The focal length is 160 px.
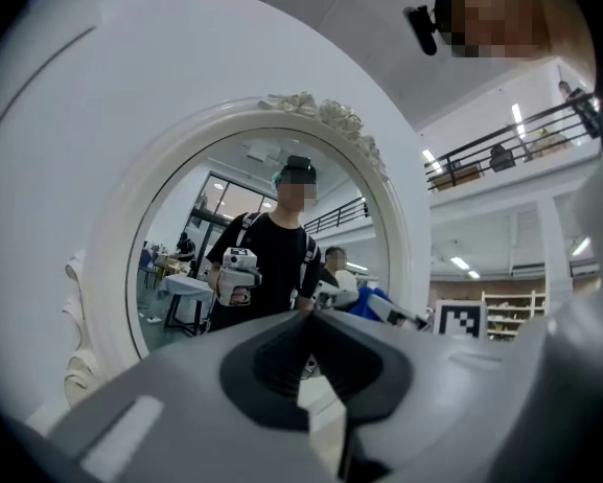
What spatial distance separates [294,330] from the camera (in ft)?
0.293

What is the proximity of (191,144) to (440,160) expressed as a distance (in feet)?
12.486

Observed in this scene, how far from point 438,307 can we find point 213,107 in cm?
43.9

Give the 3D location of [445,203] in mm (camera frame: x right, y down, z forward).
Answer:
(2283, -579, 1923)

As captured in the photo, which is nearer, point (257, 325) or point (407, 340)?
point (407, 340)

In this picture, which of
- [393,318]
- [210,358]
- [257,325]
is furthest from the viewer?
[393,318]

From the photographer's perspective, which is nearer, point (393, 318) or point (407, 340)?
point (407, 340)

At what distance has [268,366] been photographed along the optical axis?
0.066 m

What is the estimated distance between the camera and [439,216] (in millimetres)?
2042

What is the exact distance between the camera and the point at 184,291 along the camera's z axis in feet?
6.127

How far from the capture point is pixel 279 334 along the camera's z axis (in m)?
0.077

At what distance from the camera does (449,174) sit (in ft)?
6.718

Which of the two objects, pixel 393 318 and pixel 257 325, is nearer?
pixel 257 325

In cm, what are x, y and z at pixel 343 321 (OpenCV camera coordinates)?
(2.5, 4.8, 8.8)

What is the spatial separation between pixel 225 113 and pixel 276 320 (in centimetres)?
29.0

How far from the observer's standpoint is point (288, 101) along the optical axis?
230 millimetres

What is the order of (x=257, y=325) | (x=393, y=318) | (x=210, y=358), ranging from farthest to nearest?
(x=393, y=318)
(x=257, y=325)
(x=210, y=358)

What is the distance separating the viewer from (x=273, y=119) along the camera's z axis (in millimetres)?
238

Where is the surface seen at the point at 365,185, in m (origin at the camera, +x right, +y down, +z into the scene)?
(0.145, -0.127, 0.331)

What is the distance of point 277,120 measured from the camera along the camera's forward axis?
0.243m

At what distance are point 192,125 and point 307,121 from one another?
20.3 centimetres

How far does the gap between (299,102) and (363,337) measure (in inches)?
13.83

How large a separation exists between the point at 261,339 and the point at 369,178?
356mm
